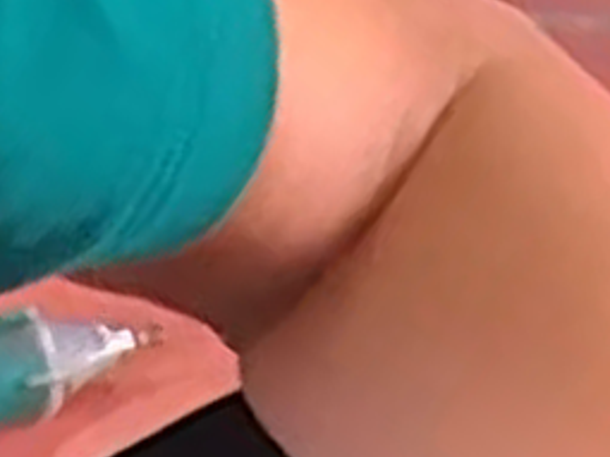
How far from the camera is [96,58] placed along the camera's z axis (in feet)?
0.84

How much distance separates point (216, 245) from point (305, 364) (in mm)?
30

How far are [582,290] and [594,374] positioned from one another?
0.56 inches

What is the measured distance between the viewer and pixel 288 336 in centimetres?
30.1

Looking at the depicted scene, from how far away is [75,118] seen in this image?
256 millimetres

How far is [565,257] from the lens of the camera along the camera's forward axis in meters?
0.28

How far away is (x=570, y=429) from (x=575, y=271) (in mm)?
25

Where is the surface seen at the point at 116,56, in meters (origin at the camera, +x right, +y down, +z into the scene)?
(-0.026, -0.024, 0.258)

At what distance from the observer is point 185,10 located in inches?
10.36

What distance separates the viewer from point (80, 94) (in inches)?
10.07

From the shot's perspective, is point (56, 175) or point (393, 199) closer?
point (56, 175)

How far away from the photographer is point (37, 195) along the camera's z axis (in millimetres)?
259

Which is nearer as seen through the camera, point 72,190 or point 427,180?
point 72,190

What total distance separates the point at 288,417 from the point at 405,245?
0.04m

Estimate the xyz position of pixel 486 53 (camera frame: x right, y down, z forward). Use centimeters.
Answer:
(3.0, -2.9, 31.0)

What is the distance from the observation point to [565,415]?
268mm

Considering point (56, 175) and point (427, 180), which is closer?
point (56, 175)

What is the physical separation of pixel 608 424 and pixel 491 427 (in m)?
0.02

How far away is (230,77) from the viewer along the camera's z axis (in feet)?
0.88

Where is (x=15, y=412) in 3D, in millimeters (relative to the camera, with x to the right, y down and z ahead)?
(-140, 90, 886)
